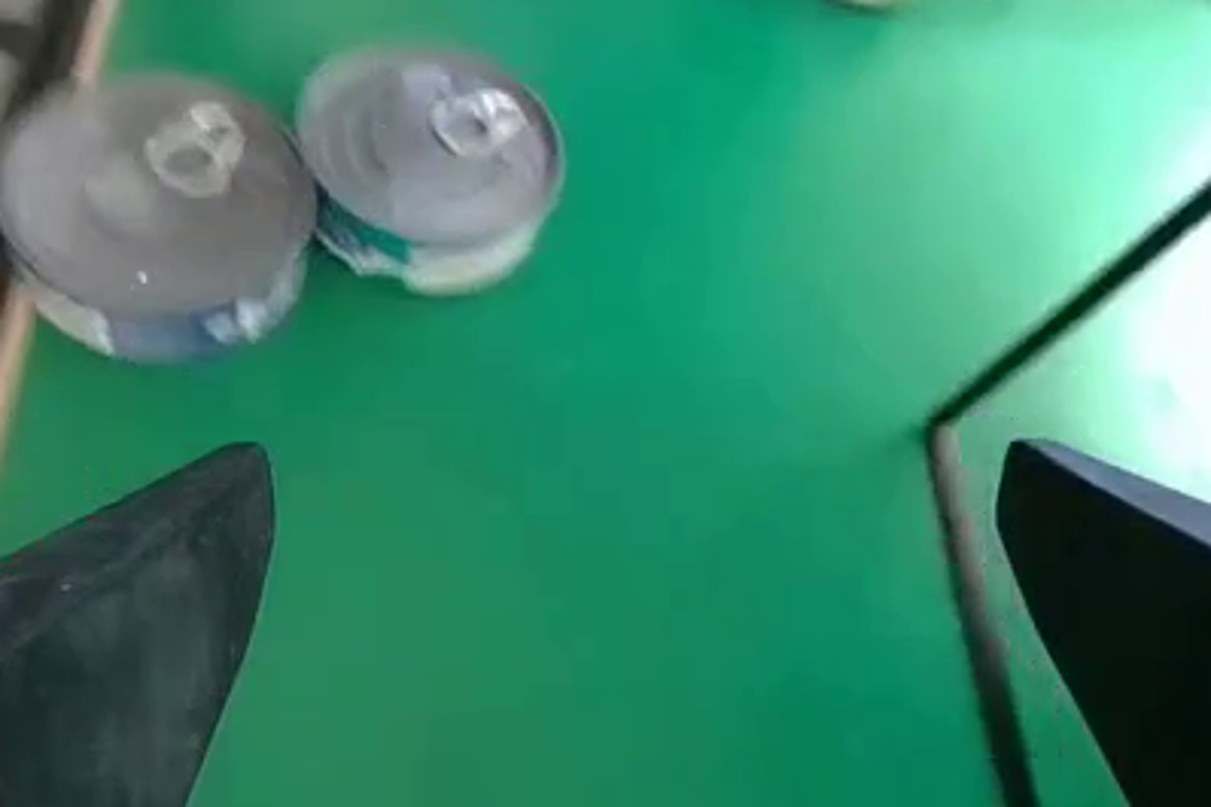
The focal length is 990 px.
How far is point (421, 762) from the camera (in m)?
0.254
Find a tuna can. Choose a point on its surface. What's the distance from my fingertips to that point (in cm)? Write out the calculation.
Where the fingertips would meet: pixel (666, 503), depth ≈ 10.9 cm
Tuna can: pixel (150, 178), depth ≈ 29.0 cm
Forward = object depth − fingertip depth = 29.0 − 10.9 = 18.1 cm
Right of the fingertips ≈ -13.4 cm
Down from the fingertips ≈ -6.5 cm
Distance = √(forward² + right² + down²) = √(18.1² + (-13.4)² + (-6.5)²) = 23.4 cm
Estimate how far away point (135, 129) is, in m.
0.294
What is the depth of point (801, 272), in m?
0.378
